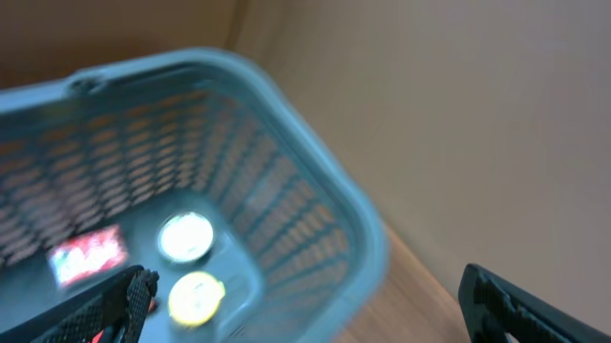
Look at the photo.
Query: Hey, is the basket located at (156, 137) within 60 cm of your fingertips right now?
1. Yes 2. No
Result: 1
